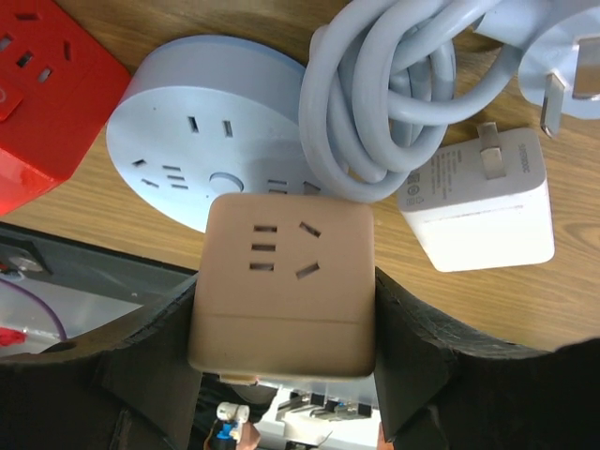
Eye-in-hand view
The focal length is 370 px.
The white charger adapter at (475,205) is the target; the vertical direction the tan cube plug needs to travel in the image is up.
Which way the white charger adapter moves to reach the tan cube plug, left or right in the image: left.
